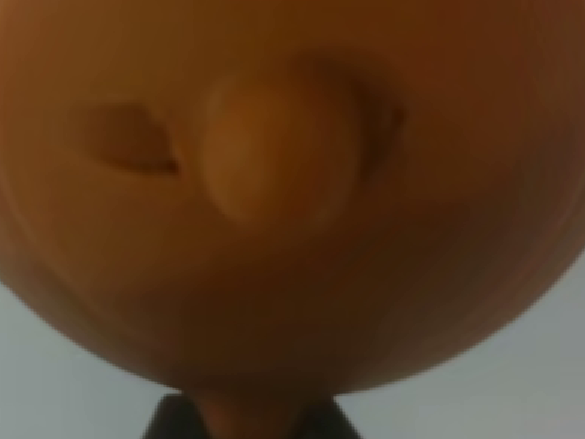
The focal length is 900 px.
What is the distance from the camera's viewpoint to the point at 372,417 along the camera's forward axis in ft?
0.774

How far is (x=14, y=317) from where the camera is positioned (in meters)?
0.229

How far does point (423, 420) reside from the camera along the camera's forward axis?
23.6 cm

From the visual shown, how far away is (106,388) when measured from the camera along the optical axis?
238mm

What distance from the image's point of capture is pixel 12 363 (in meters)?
0.233

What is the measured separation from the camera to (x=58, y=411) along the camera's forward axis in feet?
0.781

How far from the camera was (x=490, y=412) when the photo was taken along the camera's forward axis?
23.6 cm

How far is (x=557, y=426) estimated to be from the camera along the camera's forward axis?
23.7cm
